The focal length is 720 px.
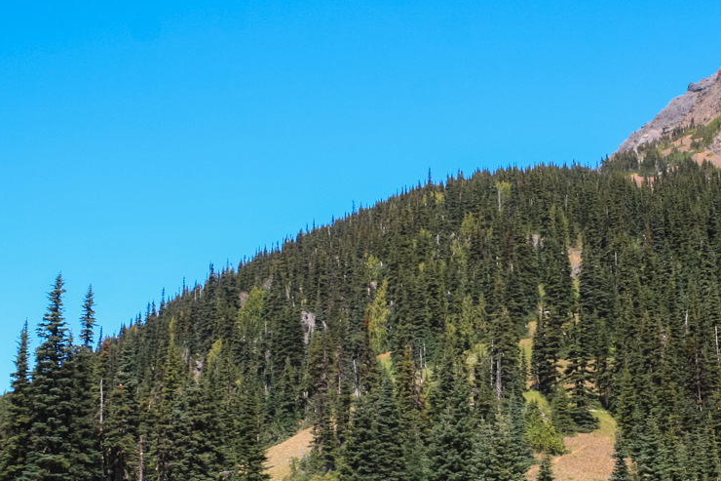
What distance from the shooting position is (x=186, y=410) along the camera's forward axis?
7244cm

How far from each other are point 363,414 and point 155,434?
26651mm

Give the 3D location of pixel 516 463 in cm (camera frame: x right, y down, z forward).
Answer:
(804, 1150, 3546)

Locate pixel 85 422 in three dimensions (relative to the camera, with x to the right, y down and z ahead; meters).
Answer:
(-22.94, 15.67, 62.76)

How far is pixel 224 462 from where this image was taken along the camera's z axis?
251 ft

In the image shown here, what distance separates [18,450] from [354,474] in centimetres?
2709

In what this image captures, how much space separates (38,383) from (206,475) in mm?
17889

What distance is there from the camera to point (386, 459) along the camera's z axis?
6002 centimetres

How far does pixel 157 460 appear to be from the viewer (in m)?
76.5

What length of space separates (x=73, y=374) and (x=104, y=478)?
1787cm

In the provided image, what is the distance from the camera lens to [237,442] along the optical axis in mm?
73131

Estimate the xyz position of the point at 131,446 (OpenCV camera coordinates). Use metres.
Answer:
(-23.23, 21.39, 75.41)

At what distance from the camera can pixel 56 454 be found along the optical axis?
197ft

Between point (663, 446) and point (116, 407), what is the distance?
5219 cm

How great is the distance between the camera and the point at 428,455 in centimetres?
5828

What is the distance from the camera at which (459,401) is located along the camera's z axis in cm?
5811

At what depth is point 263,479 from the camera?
2641 inches
